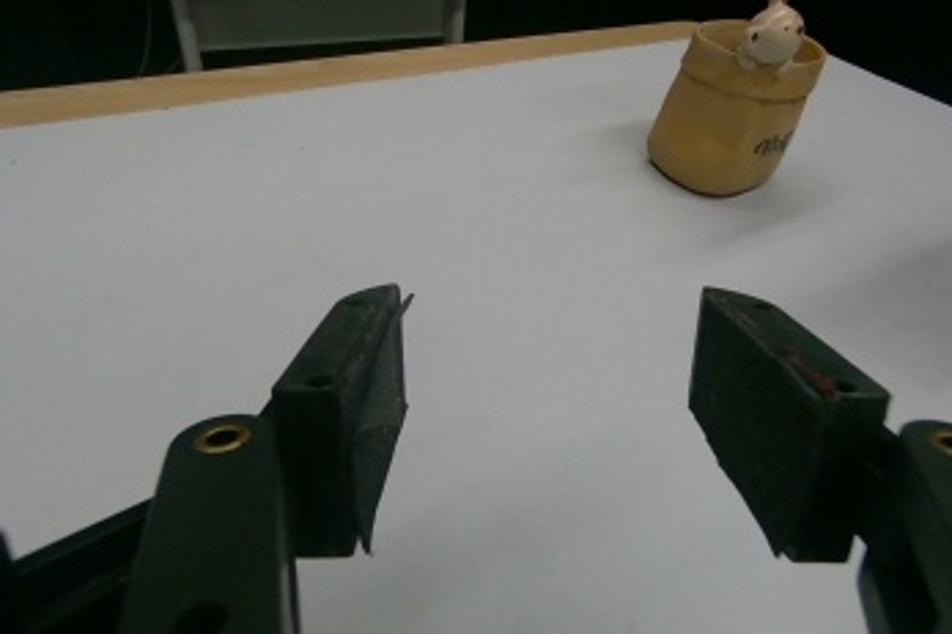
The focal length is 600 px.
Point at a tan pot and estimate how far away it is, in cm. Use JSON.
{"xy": [731, 108], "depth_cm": 31.6}
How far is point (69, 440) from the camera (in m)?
0.187
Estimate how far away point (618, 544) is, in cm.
18.5
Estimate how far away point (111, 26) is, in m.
1.392
